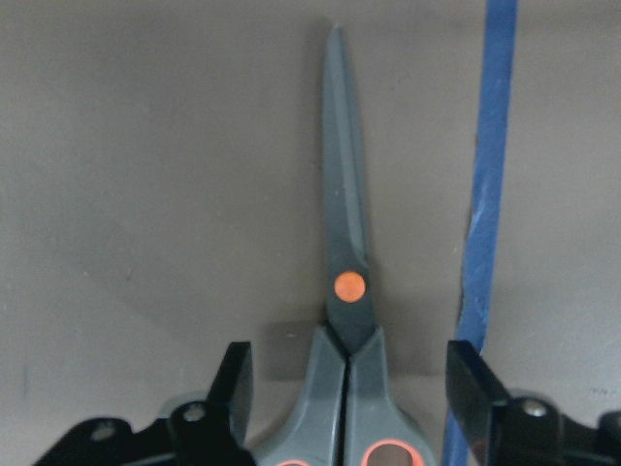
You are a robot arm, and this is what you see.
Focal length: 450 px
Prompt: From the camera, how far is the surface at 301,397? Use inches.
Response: 5.9 inches.

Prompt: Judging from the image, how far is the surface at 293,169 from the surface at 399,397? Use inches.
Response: 3.4 inches.

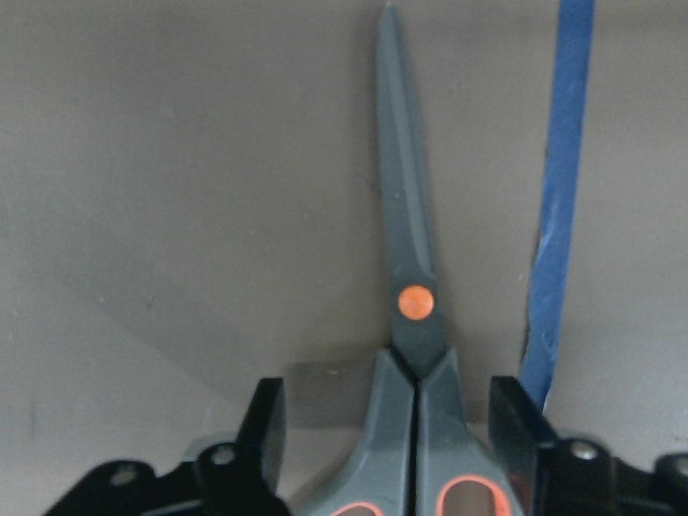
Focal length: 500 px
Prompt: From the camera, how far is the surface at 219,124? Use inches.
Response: 5.4 inches.

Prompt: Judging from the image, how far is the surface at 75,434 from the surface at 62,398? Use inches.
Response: 0.5 inches.

